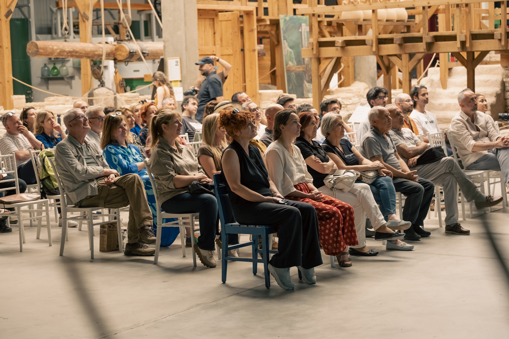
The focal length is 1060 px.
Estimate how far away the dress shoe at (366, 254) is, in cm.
942.4
